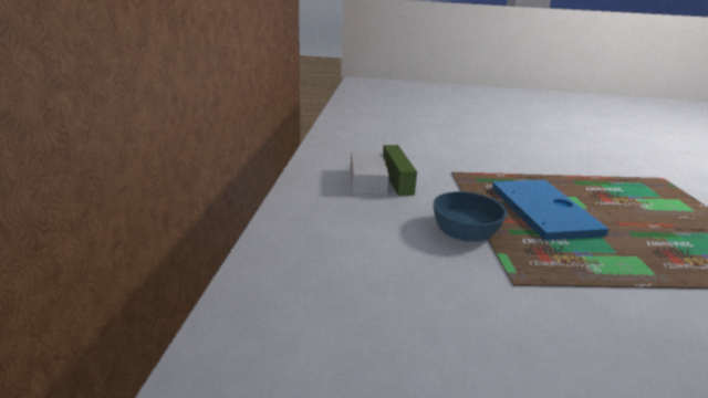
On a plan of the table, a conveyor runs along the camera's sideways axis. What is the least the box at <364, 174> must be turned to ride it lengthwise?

87°

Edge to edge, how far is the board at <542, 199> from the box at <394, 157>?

5 in

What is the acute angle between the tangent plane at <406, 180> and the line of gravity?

0°

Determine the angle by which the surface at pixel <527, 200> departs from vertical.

90°

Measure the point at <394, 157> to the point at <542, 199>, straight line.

8 in

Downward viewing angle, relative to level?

27°

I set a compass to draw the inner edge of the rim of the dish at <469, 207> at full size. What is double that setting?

3 in

